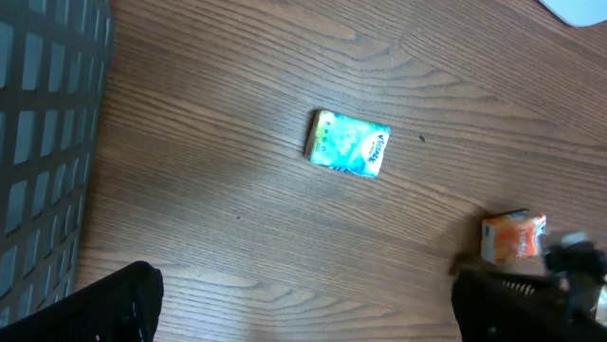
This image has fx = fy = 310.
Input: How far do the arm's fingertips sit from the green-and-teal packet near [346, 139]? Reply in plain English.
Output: The gap from the gripper tips to the green-and-teal packet near [346, 139] is around 21.7cm.
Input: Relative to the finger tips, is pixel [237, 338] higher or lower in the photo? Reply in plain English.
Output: In the photo, pixel [237, 338] appears lower than the finger tips.
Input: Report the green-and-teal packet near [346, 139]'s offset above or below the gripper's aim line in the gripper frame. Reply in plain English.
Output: The up/down offset of the green-and-teal packet near [346, 139] from the tool axis, in the tool frame, is 3.1cm down.
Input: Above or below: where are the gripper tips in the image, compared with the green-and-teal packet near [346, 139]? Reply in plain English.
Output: The gripper tips appear below the green-and-teal packet near [346, 139] in the image.
